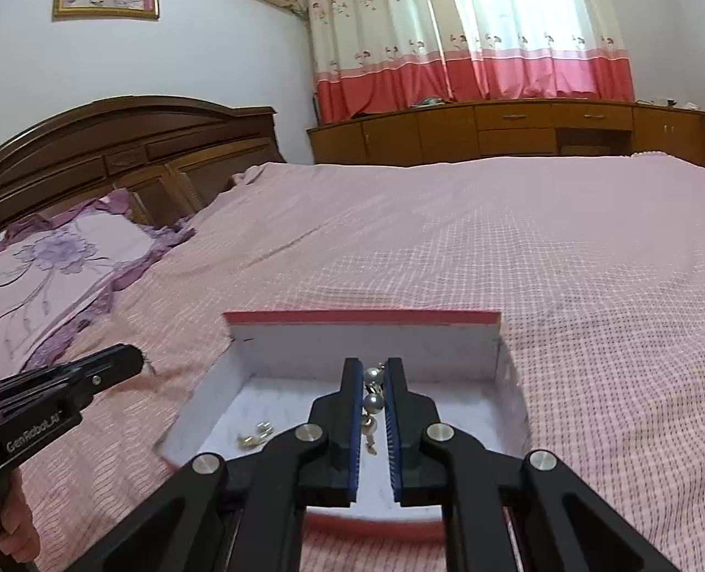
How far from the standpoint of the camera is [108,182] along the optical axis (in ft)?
2.81

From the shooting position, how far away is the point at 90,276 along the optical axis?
0.58 metres

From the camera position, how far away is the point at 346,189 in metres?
1.02

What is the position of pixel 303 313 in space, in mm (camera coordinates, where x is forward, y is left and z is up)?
(303, 44, -25)

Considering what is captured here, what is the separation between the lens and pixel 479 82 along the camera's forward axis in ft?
6.18

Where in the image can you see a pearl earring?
(372,402)

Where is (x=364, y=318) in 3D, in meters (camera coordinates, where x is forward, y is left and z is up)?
(0.287, -0.010, -0.028)

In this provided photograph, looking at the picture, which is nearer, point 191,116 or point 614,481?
point 614,481

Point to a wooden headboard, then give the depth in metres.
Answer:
[112, 144], 0.855 metres

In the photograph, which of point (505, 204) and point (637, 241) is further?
point (505, 204)

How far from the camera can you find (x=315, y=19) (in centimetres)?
193.0

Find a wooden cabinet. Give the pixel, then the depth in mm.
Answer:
(533, 128), 1697 mm

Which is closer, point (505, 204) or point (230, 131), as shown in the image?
point (505, 204)

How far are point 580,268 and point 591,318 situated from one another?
115 millimetres

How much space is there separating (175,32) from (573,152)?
236.6cm

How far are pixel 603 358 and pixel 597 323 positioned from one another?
0.170 ft

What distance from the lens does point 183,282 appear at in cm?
62.9

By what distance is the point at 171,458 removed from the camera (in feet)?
0.71

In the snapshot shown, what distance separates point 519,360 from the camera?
0.29 meters

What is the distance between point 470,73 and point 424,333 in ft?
7.54
